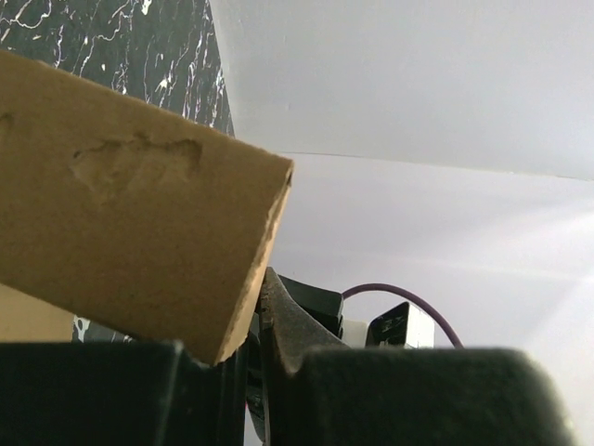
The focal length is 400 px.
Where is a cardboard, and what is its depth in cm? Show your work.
Position in the image: (47, 181)
Edge pixels: (14, 287), (92, 82)
Apparent size = √((92 − 14)² + (287 − 82)²) = 219 px
Physical size ≈ 4.1 cm
Depth = focal length × physical size ÷ apparent size = 400 × 4.1 ÷ 219 = 7.5 cm
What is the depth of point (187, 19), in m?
0.467
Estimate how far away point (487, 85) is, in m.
0.680
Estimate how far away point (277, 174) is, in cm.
7.3
